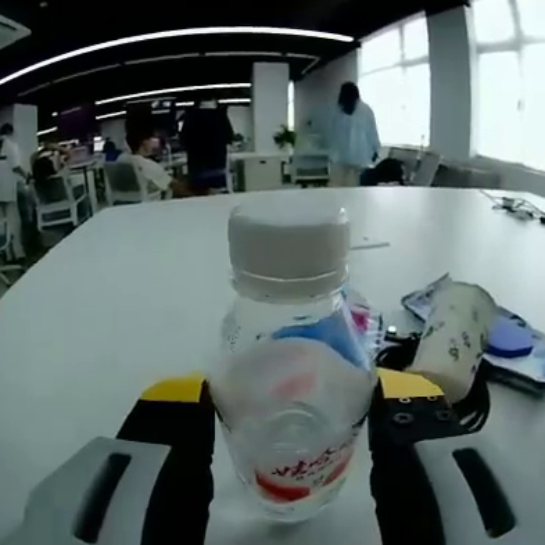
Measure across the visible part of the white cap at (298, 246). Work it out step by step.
Real size ≈ 3.2 cm
Edge pixels: (229, 246), (348, 246)
Size in pixels = 348 − 229 = 119 px
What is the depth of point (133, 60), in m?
3.78
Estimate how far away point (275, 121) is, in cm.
531.3
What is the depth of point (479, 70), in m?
1.95
